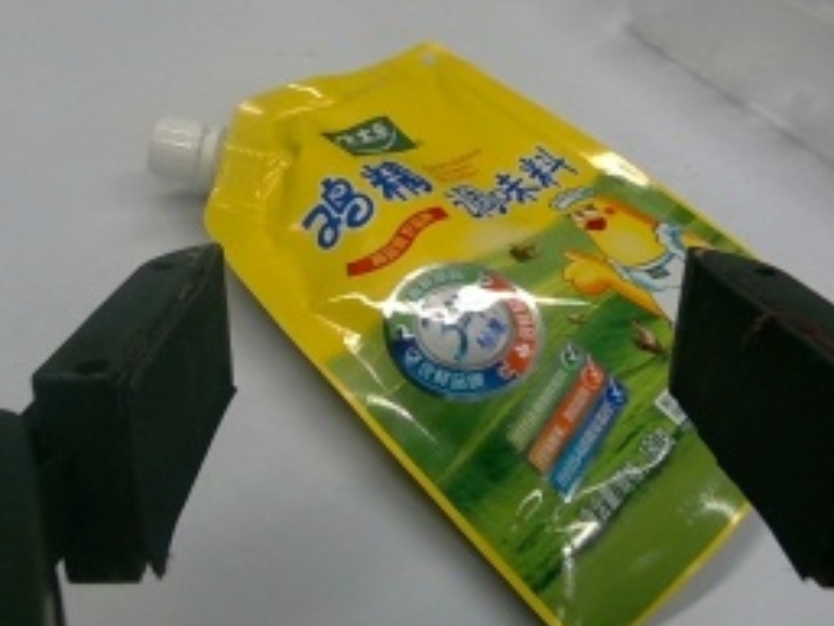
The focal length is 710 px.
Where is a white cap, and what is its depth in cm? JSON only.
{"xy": [183, 147], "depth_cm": 22.3}
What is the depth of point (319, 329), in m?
0.192
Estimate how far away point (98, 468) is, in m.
0.070
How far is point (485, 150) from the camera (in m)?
0.259
